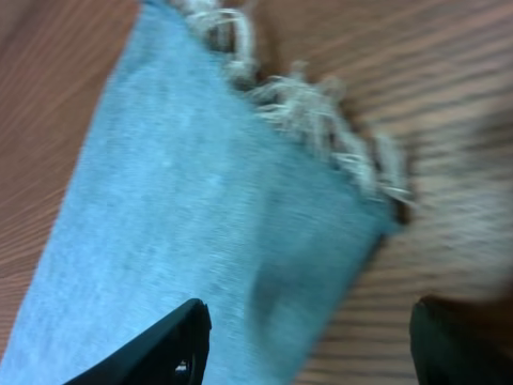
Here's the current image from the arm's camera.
Before grasping, in my camera's picture, do I need to go up or down to point straight at the whitish fringe?

up

Please report the distance between the lens and the whitish fringe.

about 11.9 cm

How far left or right of the fingertips is the whitish fringe?

left: 0.4 cm

